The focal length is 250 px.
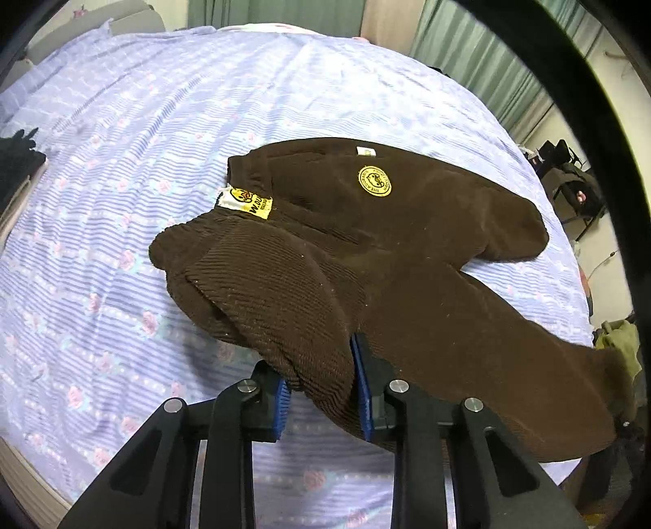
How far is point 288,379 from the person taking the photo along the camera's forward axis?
0.088 metres

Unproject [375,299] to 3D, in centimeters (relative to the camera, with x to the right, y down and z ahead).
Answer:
(4.2, 1.8, 19.4)

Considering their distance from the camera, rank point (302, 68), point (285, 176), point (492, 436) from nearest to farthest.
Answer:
point (492, 436), point (285, 176), point (302, 68)

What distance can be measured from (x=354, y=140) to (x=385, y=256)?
185mm

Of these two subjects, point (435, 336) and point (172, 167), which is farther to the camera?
point (172, 167)

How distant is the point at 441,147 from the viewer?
1.281 feet

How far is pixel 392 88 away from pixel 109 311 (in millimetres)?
698

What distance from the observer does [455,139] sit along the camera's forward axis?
42.9cm

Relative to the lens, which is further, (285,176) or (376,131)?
(376,131)

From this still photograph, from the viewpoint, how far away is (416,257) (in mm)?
218

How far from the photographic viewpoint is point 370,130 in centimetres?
34.9

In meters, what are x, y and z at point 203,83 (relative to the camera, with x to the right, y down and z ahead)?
(-0.238, -0.386, 0.348)

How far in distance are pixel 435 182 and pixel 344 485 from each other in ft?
1.137

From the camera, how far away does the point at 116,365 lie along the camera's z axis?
0.158 m

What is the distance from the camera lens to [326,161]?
25.6 centimetres

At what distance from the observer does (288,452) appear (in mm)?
163

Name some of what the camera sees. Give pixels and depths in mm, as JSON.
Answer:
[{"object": "lilac striped flowered sheet", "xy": [143, 122], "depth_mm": 281}]

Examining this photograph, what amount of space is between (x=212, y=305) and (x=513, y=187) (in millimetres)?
629
